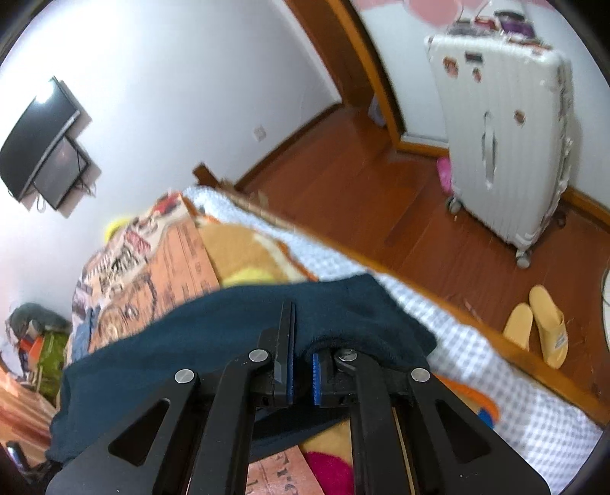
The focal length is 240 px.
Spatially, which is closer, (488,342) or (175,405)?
(175,405)

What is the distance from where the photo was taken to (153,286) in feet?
1.036

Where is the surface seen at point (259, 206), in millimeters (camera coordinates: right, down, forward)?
(-122, -131, 668)

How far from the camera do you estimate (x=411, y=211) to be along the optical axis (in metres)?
0.884

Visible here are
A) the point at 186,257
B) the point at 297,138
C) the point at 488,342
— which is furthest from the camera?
the point at 297,138

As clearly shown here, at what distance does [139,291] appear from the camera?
32.7 centimetres

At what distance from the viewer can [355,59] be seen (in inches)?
49.64

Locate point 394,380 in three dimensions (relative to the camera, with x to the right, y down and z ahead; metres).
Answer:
(0.031, 0.043, 0.066)

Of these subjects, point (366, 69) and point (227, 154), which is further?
point (227, 154)

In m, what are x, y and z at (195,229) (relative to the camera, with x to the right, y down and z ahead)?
(-0.190, -0.040, 0.391)

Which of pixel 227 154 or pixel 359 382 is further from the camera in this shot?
pixel 227 154

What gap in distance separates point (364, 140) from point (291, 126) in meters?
0.695

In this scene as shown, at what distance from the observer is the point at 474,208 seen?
63.9 centimetres

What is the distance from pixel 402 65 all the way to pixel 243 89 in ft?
3.711

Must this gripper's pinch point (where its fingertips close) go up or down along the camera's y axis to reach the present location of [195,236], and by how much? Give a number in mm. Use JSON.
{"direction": "up", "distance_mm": 63}

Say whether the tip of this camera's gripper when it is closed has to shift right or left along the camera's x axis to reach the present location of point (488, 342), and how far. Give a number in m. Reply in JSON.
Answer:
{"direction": "right", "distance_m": 0.208}

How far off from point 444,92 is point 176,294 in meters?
0.755

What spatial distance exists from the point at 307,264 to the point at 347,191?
2.855ft

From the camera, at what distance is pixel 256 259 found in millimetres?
305

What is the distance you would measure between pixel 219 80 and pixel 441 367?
1.773 metres

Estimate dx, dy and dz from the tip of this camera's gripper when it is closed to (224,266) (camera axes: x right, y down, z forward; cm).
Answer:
(-10.3, -1.7, 16.9)

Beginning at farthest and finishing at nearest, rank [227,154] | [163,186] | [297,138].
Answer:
1. [297,138]
2. [227,154]
3. [163,186]

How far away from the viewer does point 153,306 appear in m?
0.293

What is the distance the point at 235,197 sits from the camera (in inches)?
30.19

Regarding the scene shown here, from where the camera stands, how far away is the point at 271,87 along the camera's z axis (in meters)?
1.460

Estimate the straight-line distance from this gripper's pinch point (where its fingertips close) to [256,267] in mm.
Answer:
174

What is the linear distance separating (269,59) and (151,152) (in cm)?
109.3
